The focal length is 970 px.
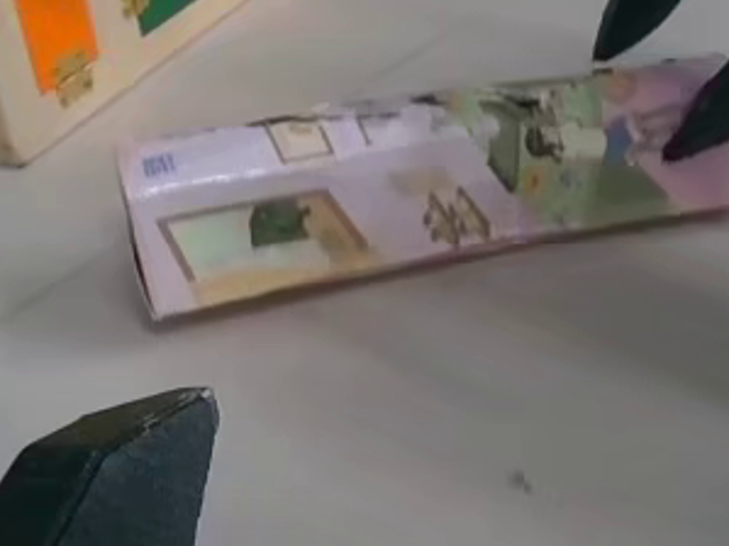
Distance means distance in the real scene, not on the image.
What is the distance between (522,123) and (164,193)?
12.1 centimetres

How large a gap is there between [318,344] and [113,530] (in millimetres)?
252

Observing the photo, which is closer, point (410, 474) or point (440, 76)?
point (410, 474)

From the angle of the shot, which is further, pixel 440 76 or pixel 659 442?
pixel 440 76

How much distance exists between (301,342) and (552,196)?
10.5cm

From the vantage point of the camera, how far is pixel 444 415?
0.294 meters

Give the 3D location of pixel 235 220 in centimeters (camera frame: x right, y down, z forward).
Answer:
(-4.1, -1.6, 31.8)

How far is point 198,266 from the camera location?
1.059 ft

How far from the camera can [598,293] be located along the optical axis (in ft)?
1.119

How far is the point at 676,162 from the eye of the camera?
35.1 centimetres

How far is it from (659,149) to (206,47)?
0.279 m

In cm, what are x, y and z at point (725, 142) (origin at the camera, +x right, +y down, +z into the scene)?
(13.1, -4.8, 34.5)

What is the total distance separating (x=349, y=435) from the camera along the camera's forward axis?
29.1 cm

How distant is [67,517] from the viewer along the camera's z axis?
0.225 feet

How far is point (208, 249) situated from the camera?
321 millimetres

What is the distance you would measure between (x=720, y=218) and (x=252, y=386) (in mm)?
198

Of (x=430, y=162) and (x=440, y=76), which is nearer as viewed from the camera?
(x=430, y=162)

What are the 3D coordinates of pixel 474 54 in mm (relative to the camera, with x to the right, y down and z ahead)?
(59, -114, 515)

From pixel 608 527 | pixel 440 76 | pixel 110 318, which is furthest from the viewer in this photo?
pixel 440 76

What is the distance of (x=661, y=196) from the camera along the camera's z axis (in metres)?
0.359

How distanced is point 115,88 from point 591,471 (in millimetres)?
318

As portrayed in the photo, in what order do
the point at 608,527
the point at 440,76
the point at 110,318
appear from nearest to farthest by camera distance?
1. the point at 608,527
2. the point at 110,318
3. the point at 440,76

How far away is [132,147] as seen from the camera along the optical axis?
0.322 metres
